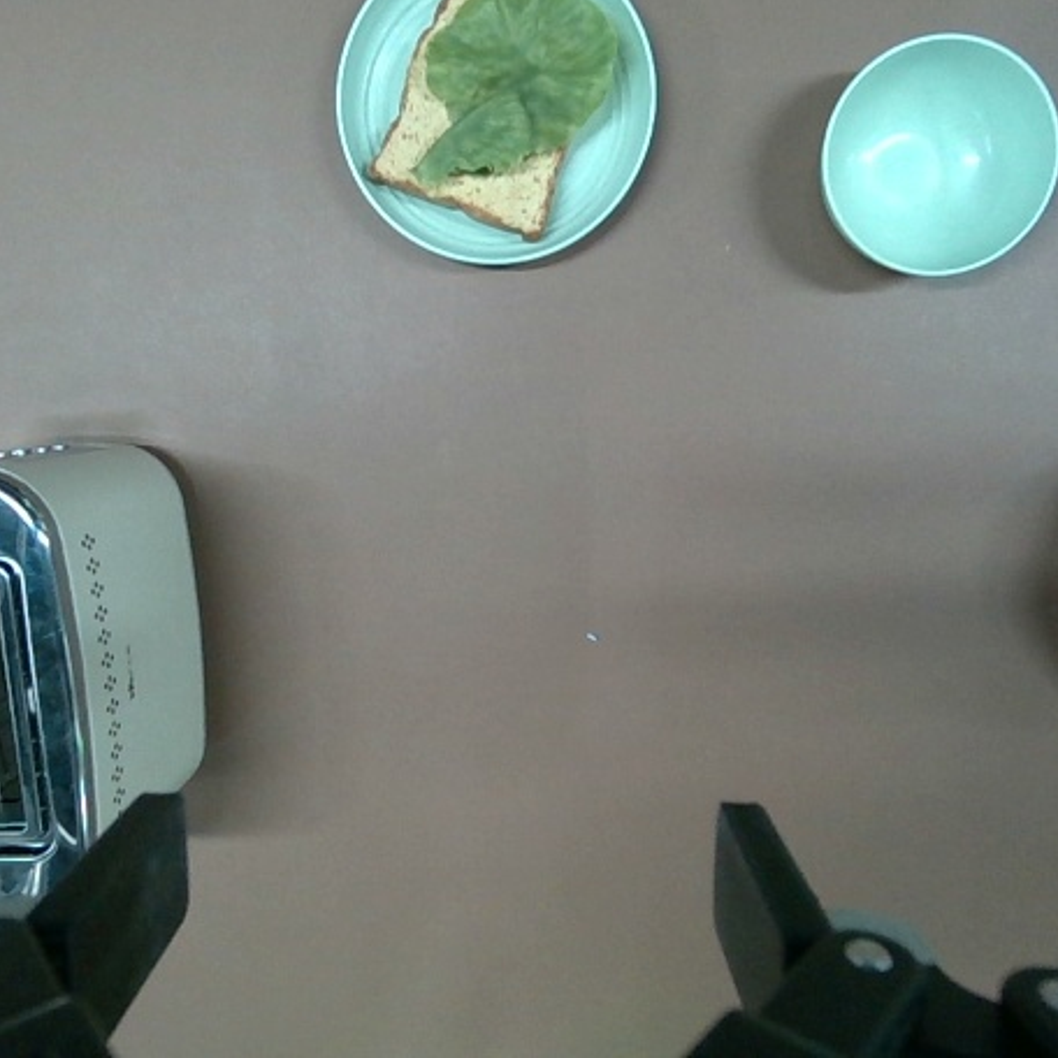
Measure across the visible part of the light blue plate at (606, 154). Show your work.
Real span ≈ 19.8 cm
Edges: (337, 104), (655, 104)
Apparent span = 655 − 337 = 318 px
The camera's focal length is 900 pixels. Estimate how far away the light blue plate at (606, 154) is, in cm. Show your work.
Depth = focal length × real span ÷ apparent span = 900 × 19.8 ÷ 318 = 56.0 cm
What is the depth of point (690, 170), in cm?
57.3
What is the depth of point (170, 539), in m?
0.579
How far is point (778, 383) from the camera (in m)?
0.588
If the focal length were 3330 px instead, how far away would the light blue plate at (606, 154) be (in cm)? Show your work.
Depth = focal length × real span ÷ apparent span = 3330 × 19.8 ÷ 318 = 207.3 cm
